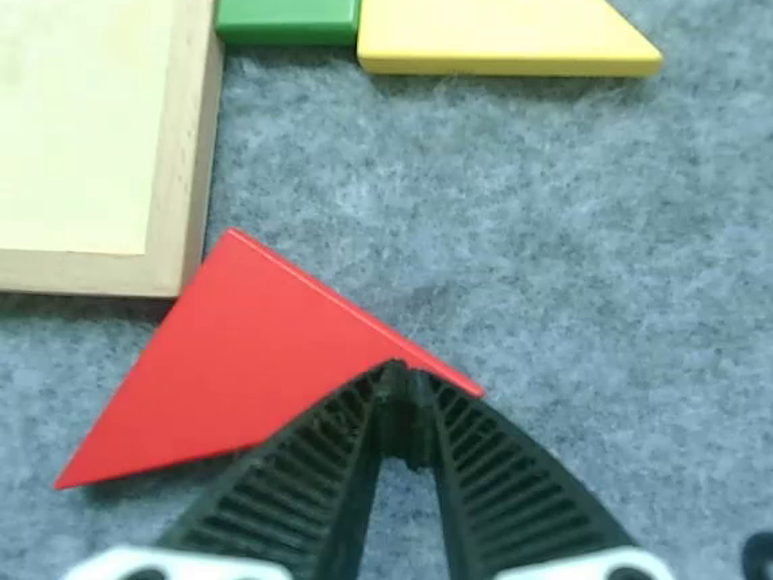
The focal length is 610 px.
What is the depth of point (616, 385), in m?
0.130
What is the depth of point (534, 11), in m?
0.134
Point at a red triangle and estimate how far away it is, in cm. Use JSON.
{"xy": [260, 341], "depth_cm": 12.8}
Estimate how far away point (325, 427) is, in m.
0.102
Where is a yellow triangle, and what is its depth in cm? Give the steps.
Position in the image: (449, 6)
Edges: (361, 7), (611, 7)
Apparent size = 611 - 361 = 250 px
Real size ~ 5.5 cm
Depth = focal length * real size / apparent size = 610 * 5.5 / 250 = 13.4 cm
